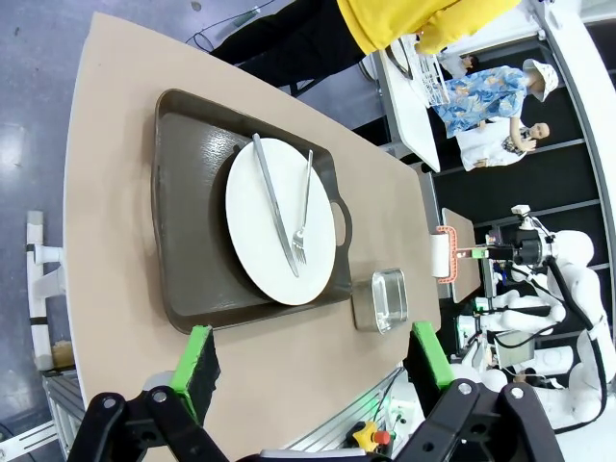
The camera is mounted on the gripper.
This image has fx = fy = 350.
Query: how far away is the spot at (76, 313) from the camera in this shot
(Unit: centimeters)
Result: about 27.1cm
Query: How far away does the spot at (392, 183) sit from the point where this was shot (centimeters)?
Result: about 99.4cm
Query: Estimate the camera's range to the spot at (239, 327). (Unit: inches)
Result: about 17.2in
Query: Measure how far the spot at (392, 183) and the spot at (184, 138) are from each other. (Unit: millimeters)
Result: about 709mm
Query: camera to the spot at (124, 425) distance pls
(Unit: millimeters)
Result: about 90mm
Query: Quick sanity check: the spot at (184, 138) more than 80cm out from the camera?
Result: no
